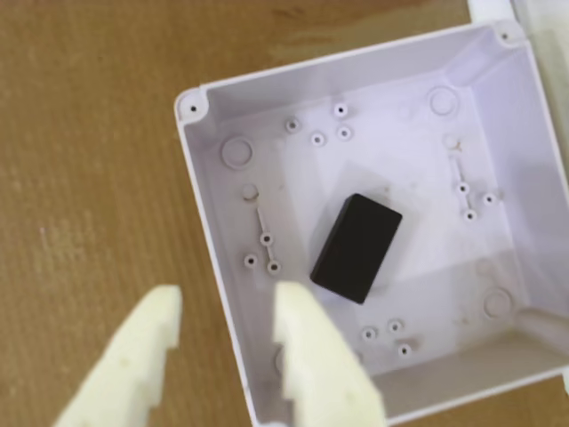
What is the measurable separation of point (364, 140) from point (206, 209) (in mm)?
66

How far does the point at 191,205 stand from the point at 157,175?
1.6 centimetres

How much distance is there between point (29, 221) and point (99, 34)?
2.81 inches

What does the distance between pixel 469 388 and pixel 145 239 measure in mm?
121

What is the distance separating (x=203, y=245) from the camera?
27.4 centimetres

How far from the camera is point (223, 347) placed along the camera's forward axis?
0.276 meters

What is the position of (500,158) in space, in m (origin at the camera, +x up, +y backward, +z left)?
(0.016, -0.270, -0.076)

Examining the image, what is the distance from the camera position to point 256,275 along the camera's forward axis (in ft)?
0.886

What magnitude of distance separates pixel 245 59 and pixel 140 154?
5.0 centimetres

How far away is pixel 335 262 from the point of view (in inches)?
10.23

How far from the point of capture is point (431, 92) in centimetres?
27.3

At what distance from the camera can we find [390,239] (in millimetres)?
261

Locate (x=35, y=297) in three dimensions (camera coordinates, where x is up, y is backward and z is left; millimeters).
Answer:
(-34, -274, 89)

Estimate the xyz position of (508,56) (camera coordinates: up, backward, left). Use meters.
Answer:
(0.048, -0.252, -0.073)

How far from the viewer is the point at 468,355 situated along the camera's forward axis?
0.272m

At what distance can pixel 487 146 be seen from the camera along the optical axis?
275 mm

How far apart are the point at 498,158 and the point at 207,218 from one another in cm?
10.8

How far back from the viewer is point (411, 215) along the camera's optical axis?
0.274 metres
